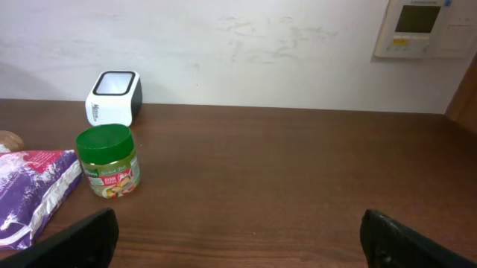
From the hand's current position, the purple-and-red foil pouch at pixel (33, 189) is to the left.
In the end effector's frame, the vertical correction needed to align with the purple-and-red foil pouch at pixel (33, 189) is 101mm down.
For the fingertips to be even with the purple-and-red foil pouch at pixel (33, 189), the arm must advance 148mm.
